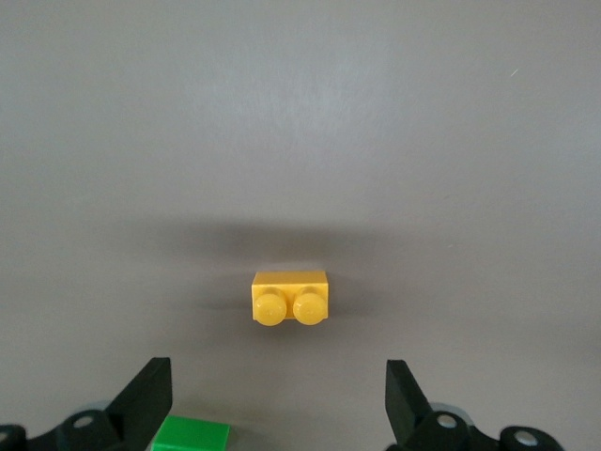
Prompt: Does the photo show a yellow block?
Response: Yep

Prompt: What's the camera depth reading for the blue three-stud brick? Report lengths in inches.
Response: No blue three-stud brick in view

